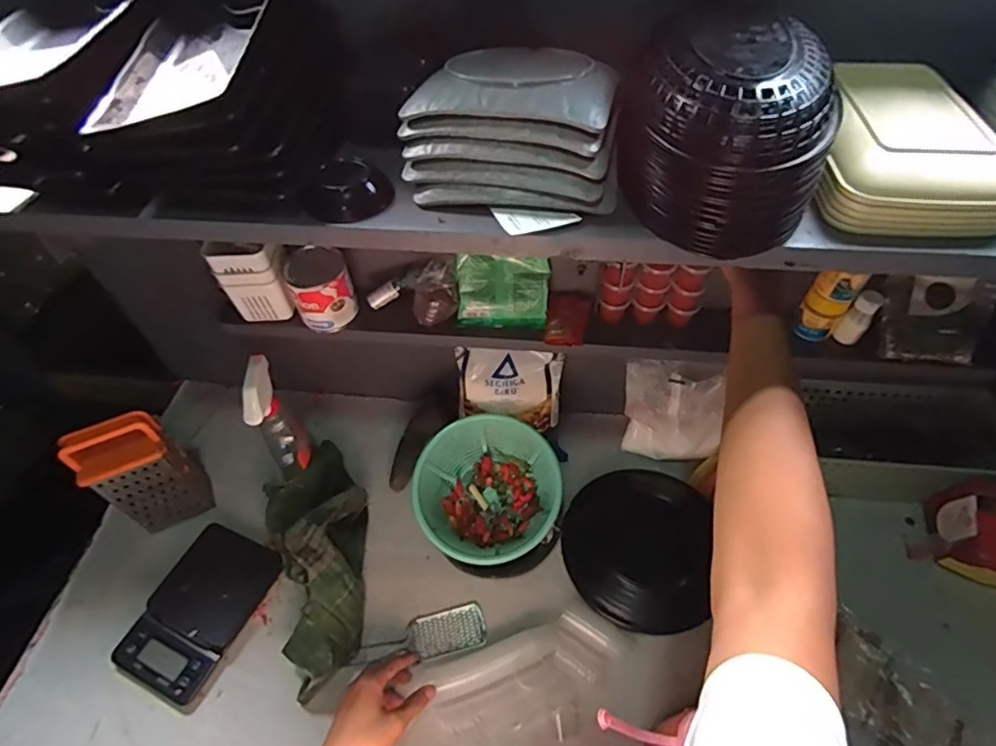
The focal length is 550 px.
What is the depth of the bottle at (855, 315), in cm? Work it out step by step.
Edges: (879, 292), (838, 343)
Physical span ≈ 7.4 cm
Span in pixels = sqrt((879 - 838)^2 + (343 - 292)^2) = 65 px
Depth = focal length * physical span / span in pixels = 550 * 7.4 / 65 = 62.6 cm
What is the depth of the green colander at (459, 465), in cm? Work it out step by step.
Edges: (410, 489), (562, 489)
Physical span ≈ 21.1 cm
Span in pixels = 562 - 410 = 152 px
Depth = focal length * physical span / span in pixels = 550 * 21.1 / 152 = 76.3 cm
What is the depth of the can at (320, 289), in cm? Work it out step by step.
Edges: (305, 246), (334, 333)
Physical span ≈ 11.4 cm
Span in pixels = sqrt((334 - 305)^2 + (333 - 246)^2) = 92 px
Depth = focal length * physical span / span in pixels = 550 * 11.4 / 92 = 68.2 cm
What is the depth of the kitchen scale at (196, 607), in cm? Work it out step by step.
Edges: (245, 536), (148, 689)
Physical span ≈ 23.8 cm
Span in pixels = sqrt((245 - 148)^2 + (689 - 536)^2) = 181 px
Depth = focal length * physical span / span in pixels = 550 * 23.8 / 181 = 72.3 cm
